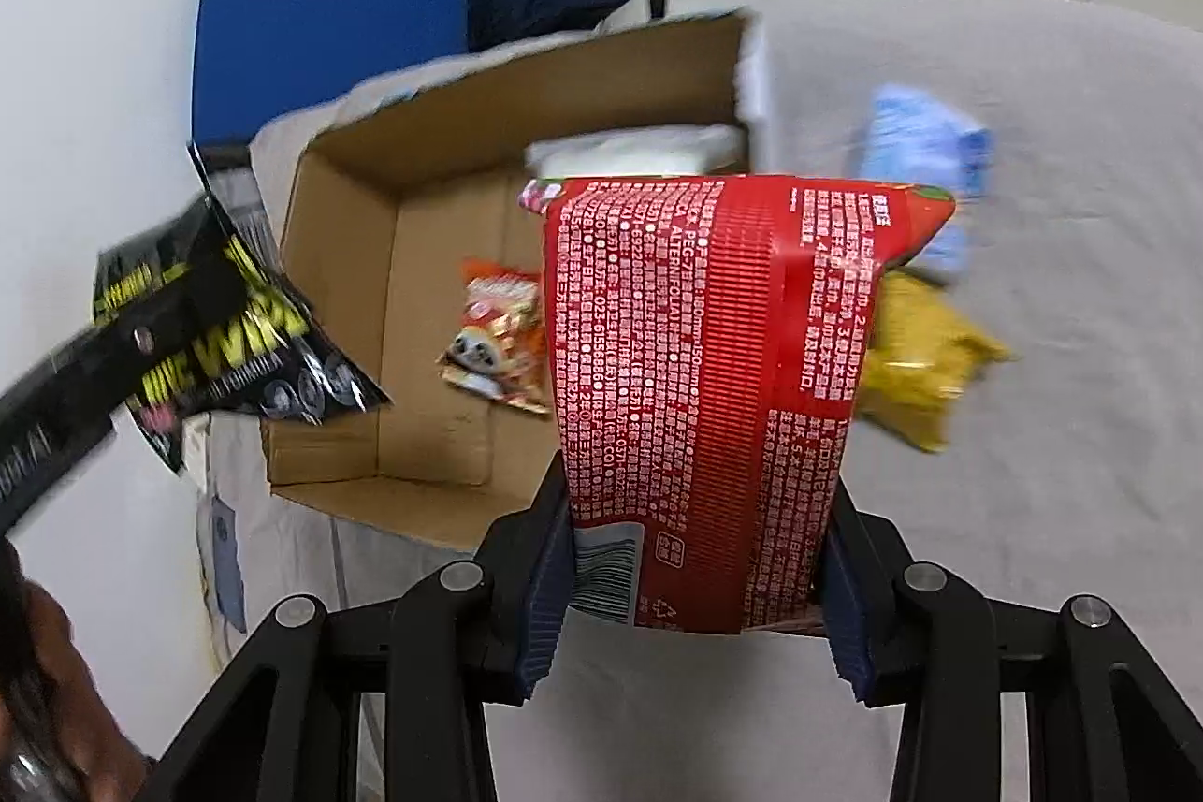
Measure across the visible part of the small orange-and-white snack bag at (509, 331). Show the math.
Actual size ≈ 8.3 cm
Opposite edges: (491, 399), (525, 272)
Apparent size = √((525 - 491)² + (399 - 272)²) = 131 px
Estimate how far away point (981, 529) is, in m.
0.27
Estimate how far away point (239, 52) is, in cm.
50.2
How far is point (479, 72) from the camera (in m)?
0.29
